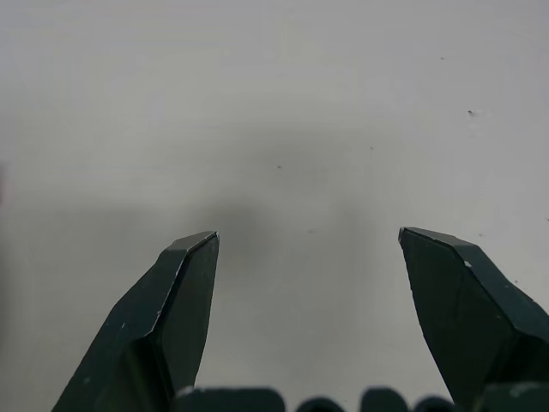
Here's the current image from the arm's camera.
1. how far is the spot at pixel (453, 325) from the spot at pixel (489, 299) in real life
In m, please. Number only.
0.013
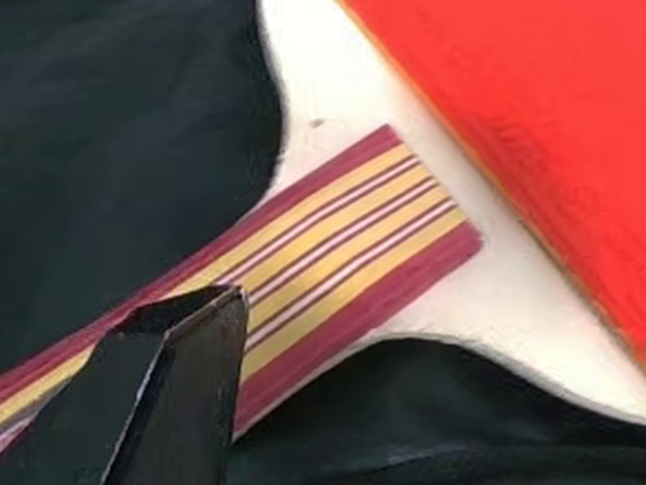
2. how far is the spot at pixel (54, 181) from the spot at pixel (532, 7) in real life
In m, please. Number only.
0.093
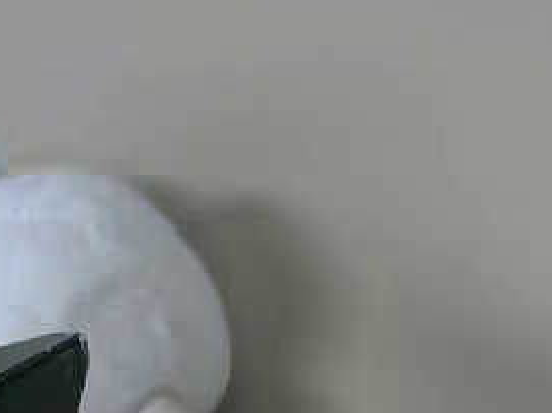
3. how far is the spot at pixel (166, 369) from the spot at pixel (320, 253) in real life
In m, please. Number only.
0.071
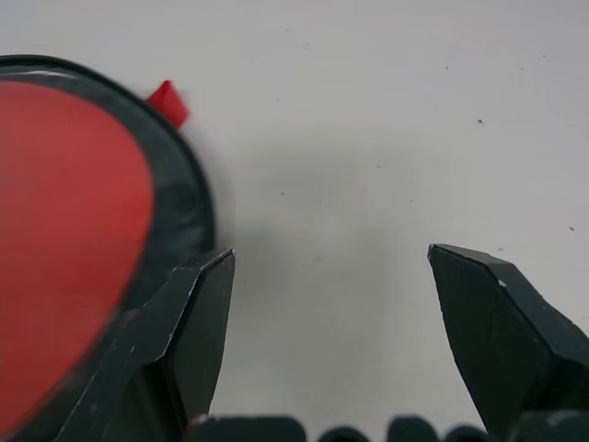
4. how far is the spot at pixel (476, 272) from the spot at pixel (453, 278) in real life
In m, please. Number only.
0.011
